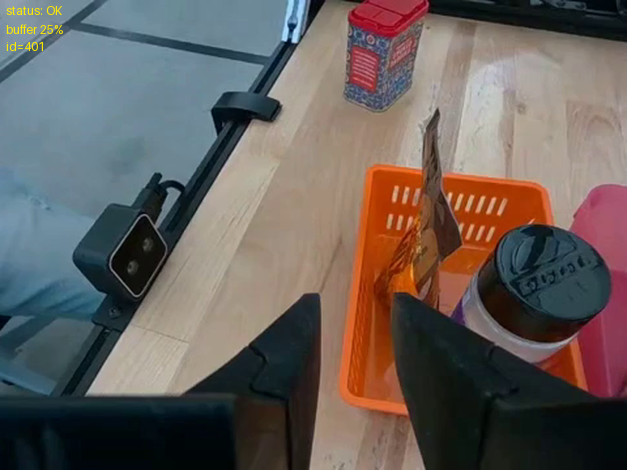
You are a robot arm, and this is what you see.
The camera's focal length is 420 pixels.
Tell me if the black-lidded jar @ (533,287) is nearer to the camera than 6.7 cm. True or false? False.
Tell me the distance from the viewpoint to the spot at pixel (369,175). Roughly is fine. It's 27 cm away.
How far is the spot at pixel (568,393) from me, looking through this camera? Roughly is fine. That's 6 cm.
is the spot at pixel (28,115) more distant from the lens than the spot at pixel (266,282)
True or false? True.
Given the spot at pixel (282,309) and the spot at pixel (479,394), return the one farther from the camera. It would be the spot at pixel (282,309).
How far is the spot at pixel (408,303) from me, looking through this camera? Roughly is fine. Approximately 10 cm.
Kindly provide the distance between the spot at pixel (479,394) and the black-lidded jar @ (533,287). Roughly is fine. About 11 cm.
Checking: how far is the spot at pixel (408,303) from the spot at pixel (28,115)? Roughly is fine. My estimate is 209 cm.
